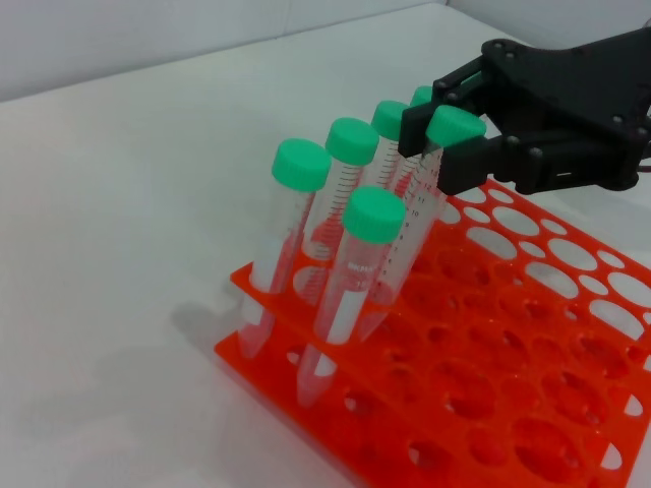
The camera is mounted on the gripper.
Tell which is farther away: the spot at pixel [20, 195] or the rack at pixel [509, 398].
Farther: the spot at pixel [20, 195]
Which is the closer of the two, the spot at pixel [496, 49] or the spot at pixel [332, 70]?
It's the spot at pixel [496, 49].
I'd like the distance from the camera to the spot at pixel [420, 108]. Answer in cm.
That's 25.4 centimeters.
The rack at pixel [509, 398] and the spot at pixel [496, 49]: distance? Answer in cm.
Close to 14.1 centimeters.
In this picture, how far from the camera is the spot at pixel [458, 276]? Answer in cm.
It's about 30.8 centimeters away.
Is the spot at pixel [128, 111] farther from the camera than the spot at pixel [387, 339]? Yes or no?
yes
